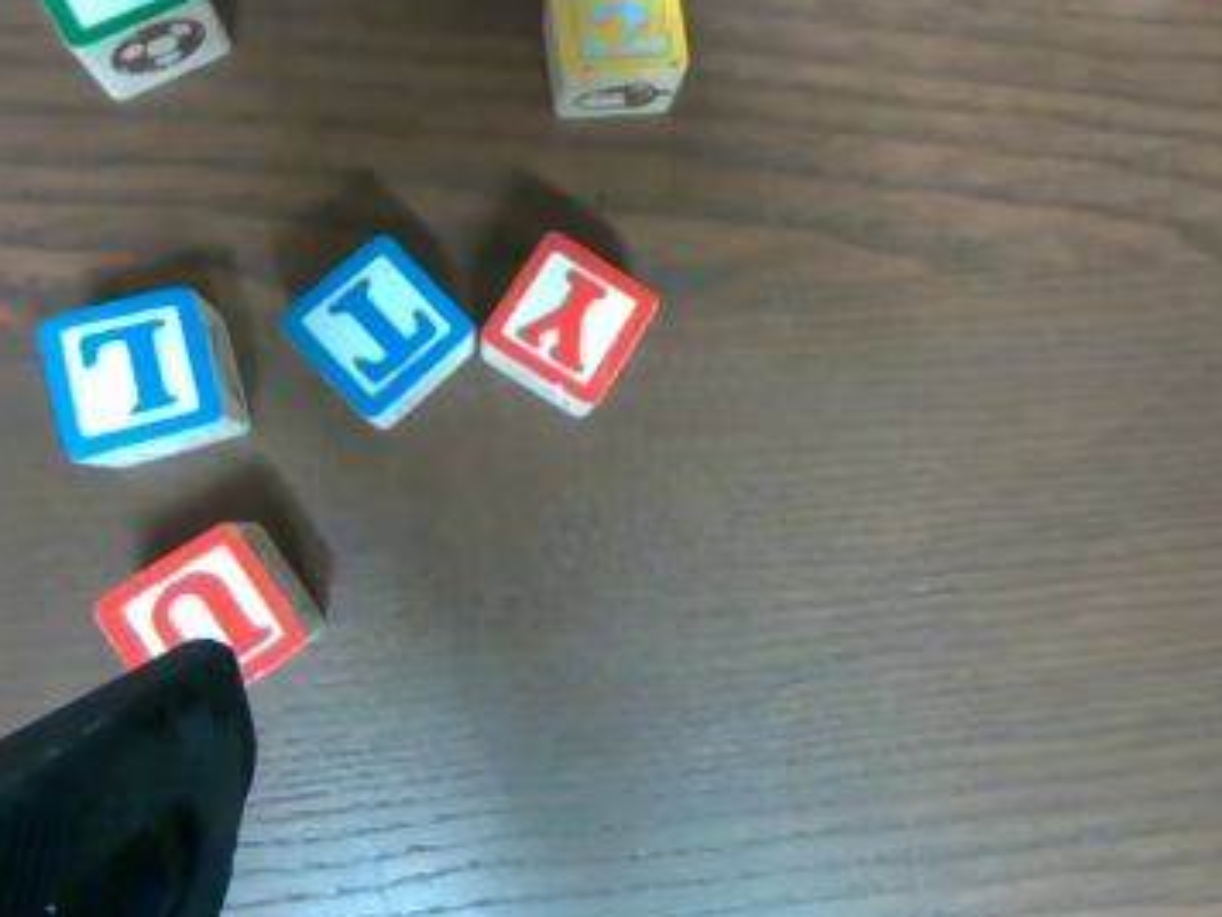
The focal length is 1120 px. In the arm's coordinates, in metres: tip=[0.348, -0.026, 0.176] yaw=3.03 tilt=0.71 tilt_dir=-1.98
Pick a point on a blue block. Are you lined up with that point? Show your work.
Blue block: at (382, 331)
Where the gripper would land if lowered straight down: (569, 612)
Offset right in the image ≈ -0.045 m
Offset up in the image ≈ 0.060 m
Image right, in the arm's axes = (cos(yaw), sin(yaw)) = (cos(3.03), sin(3.03)) = (-0.994, 0.111)
Image up, in the arm's axes = (-sin(yaw), cos(yaw)) = (-0.111, -0.994)
Move = offset right × image right + offset up × image up = -0.045 × (-0.994, 0.111) + 0.060 × (-0.111, -0.994) = (0.038, -0.065) m
Goal = tip + move = (0.348, -0.026) + (0.038, -0.065) = (0.386, -0.091) m
Length of the move = √(0.038² + (-0.065)²) = 0.075 m
Lined up (within 0.02 m)? 0.075 ≥ 0.02, so no
